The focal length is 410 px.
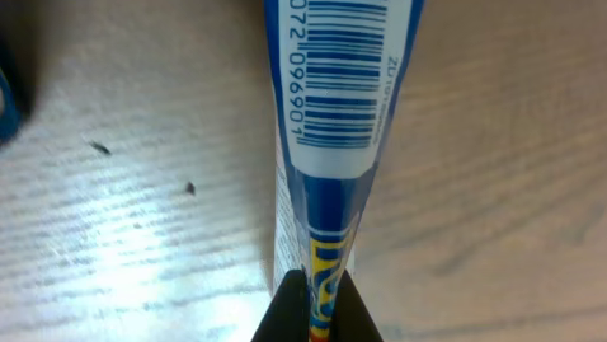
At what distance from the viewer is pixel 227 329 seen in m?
0.193

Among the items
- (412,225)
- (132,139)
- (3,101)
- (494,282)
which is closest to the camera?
(3,101)

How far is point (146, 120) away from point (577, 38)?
0.590 feet

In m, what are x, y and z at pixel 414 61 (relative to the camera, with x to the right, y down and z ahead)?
(0.044, -0.044, 0.161)

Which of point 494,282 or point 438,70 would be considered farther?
point 494,282

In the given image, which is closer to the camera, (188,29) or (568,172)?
(188,29)

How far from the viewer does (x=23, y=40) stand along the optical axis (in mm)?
136

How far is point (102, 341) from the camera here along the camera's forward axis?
0.604 feet

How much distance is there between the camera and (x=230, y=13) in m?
0.144

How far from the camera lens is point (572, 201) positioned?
0.200 meters

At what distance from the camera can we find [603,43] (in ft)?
0.563

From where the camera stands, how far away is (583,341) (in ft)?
0.787

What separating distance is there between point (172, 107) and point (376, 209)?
95 mm

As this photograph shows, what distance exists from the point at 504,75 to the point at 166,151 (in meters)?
0.141

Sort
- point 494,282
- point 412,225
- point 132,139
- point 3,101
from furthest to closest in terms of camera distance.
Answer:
point 494,282 > point 412,225 > point 132,139 > point 3,101

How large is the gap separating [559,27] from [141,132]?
17.4cm

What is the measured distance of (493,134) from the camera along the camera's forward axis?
0.179 metres

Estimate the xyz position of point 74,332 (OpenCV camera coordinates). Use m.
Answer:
(-0.097, 0.068, 0.180)

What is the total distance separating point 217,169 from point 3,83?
74mm

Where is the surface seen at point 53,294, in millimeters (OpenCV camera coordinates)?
(-101, 50, 172)

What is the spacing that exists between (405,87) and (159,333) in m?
0.151

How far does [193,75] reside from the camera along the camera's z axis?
149 mm
